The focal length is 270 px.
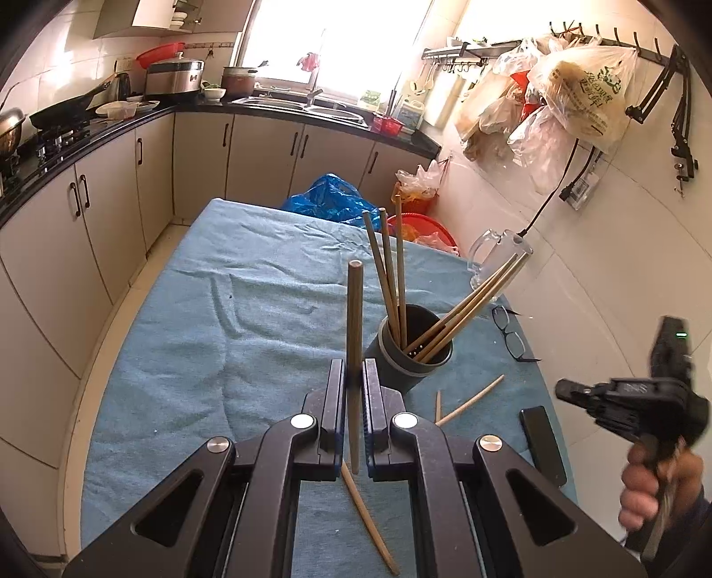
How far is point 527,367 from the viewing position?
0.45 m

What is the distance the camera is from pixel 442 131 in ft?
4.06

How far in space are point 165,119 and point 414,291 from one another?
1.40 metres

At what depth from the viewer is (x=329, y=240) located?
52.0 centimetres

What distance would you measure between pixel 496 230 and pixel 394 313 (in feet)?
2.47

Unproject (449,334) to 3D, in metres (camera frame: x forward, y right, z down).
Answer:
(0.285, 0.104, 0.042)

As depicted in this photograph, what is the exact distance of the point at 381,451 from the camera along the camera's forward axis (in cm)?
6.7

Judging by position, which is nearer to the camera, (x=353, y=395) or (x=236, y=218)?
(x=353, y=395)

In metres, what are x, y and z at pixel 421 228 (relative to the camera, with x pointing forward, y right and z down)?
(1.003, 0.256, -0.260)

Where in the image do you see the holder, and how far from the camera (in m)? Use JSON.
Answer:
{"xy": [412, 343], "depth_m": 0.304}

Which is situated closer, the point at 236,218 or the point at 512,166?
the point at 236,218

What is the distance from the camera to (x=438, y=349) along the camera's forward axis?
0.29 m

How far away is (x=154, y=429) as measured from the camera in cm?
19.9

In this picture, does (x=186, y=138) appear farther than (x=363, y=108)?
No

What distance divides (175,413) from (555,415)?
604 mm

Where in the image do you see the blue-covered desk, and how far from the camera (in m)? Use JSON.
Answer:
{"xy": [200, 320], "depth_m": 0.311}

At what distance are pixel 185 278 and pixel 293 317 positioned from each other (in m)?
0.17

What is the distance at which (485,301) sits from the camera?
27.1 cm

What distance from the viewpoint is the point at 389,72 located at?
139.0 centimetres
